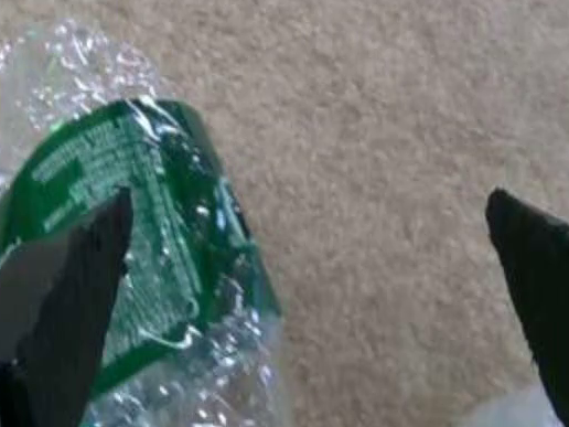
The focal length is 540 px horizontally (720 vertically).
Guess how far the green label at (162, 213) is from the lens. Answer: I'd say 13.8 centimetres.
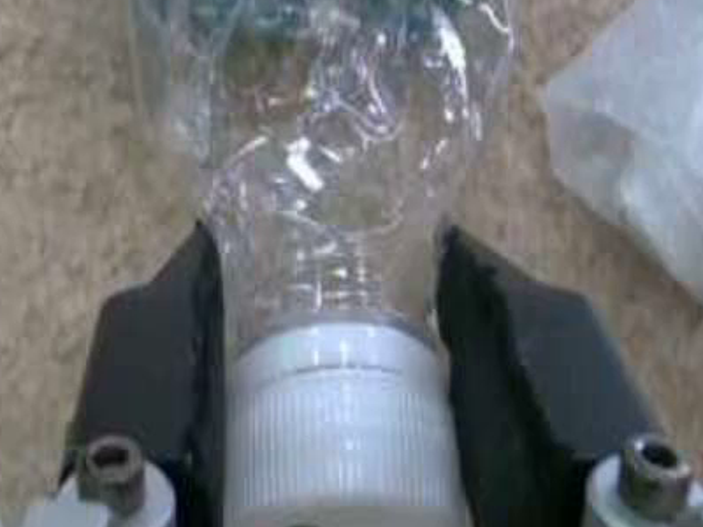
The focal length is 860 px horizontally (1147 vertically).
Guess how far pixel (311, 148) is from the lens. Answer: I'd say 12.4 centimetres.
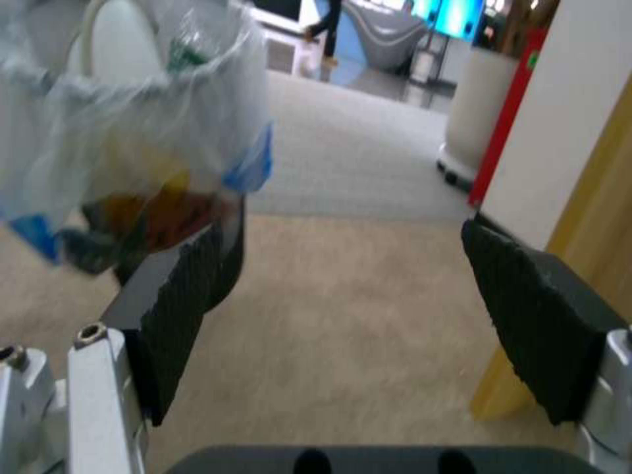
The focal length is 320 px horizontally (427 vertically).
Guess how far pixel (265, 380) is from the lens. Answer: I'd say 52.6 centimetres.
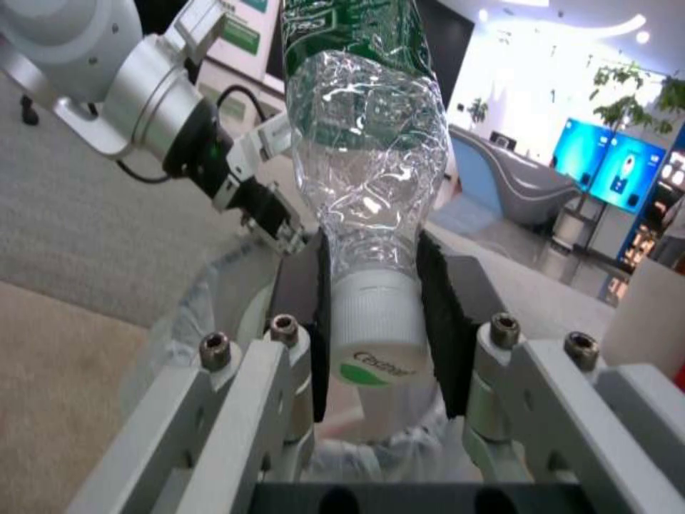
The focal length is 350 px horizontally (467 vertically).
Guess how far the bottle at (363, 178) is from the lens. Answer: I'd say 12.5 centimetres.
